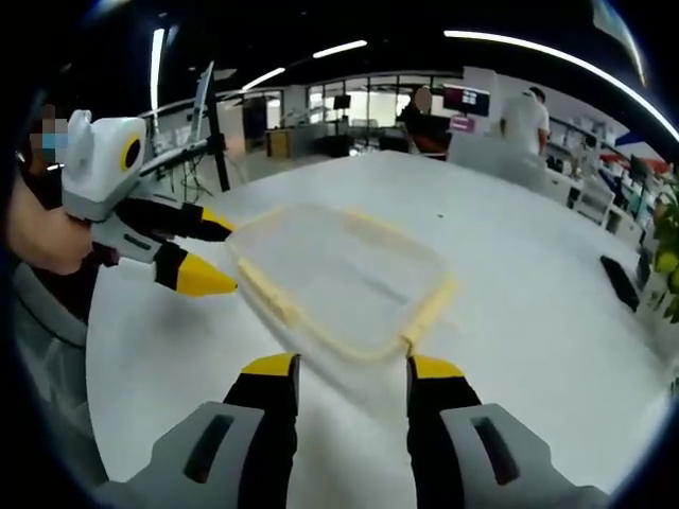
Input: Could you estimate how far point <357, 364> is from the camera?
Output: Close to 15.9 cm.
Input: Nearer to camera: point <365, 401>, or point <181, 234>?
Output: Point <365, 401> sits closer.
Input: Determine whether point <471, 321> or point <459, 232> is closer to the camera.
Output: Point <471, 321> is in front.
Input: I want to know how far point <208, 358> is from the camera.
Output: 15.2 cm.
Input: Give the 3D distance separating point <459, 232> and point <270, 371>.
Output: approx 33.0 cm
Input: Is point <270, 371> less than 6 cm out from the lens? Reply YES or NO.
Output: NO
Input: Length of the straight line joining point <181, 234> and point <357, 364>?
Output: Best guess: 19.5 cm.
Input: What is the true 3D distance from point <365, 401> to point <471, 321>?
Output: ~12.4 cm
